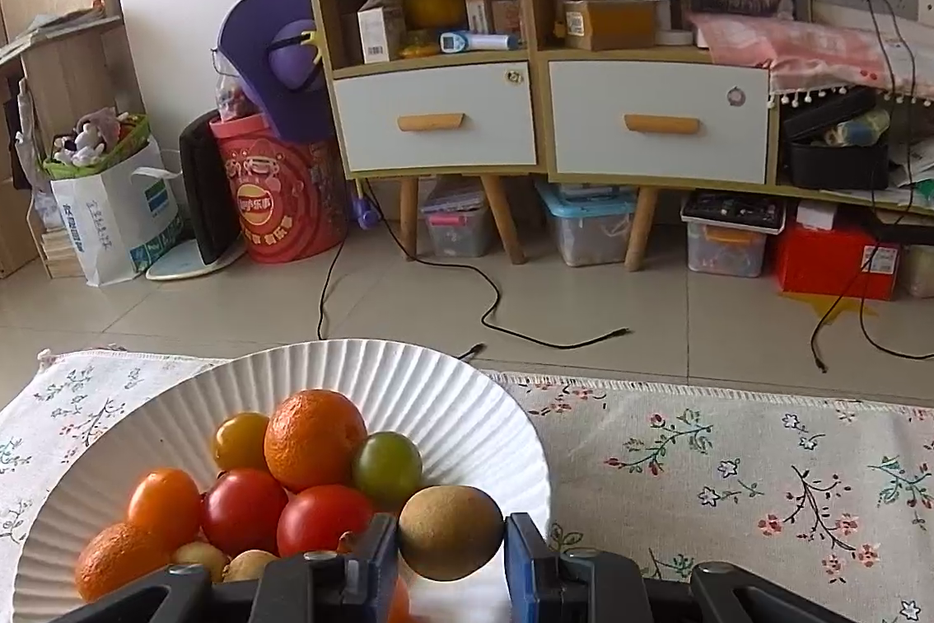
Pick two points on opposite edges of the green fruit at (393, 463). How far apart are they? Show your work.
Actual span ~ 2.5 cm
Endpoints: (363, 494), (412, 444)
Apparent span = sqrt((412 - 363)**2 + (494 - 444)**2) = 70 px
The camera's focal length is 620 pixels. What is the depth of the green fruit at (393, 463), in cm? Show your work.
Distance from the camera = focal length * actual span / apparent span = 620 * 2.5 / 70 = 22.1 cm
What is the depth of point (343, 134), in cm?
104.5
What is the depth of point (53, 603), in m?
0.18
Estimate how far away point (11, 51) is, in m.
1.11
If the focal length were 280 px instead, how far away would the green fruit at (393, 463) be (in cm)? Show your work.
Distance from the camera = focal length * actual span / apparent span = 280 * 2.5 / 70 = 10.0 cm
